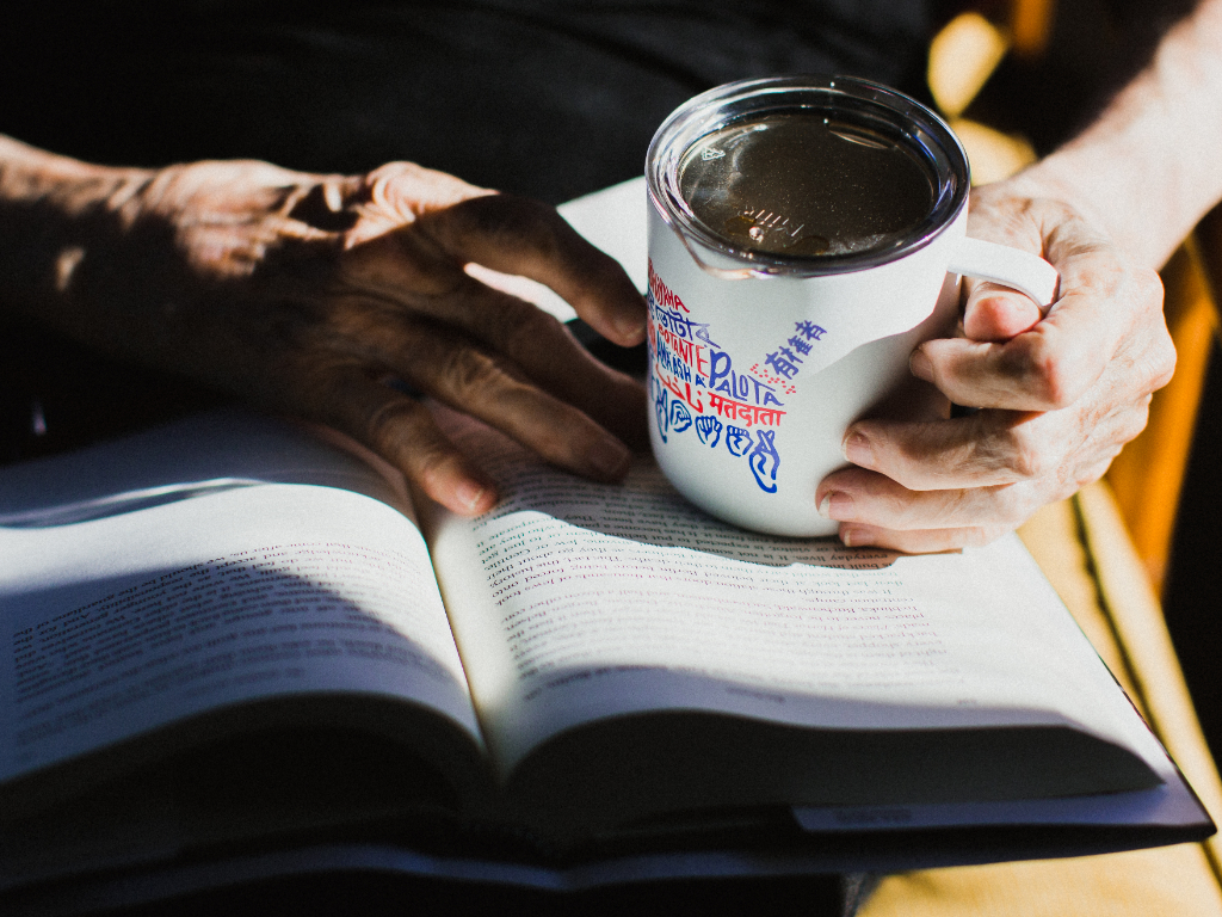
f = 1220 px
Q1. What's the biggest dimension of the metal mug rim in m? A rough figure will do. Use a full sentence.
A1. The estimate for the length of the metal mug rim is 0.08 metres.

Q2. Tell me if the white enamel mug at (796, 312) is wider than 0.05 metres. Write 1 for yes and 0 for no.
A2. 1

